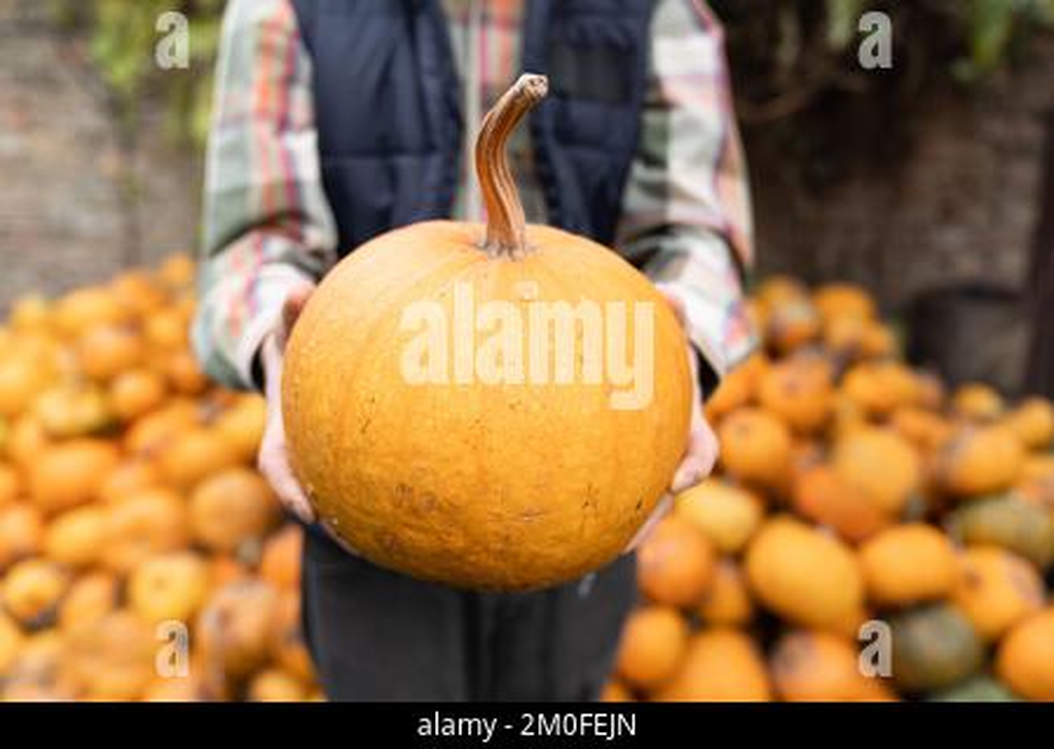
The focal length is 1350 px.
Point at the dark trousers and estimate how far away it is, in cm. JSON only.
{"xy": [457, 633], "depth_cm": 143.6}
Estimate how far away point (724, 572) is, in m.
1.942
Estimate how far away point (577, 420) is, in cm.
105.1
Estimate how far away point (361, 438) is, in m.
1.057
